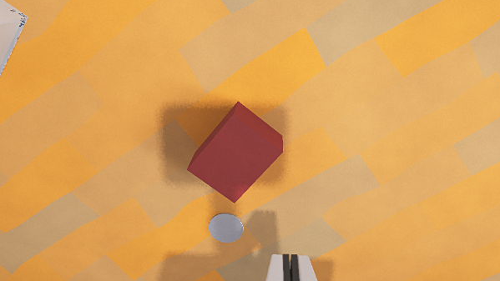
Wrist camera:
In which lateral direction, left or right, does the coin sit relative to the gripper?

left

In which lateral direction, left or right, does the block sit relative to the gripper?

left

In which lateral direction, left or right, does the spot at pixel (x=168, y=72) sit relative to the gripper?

left

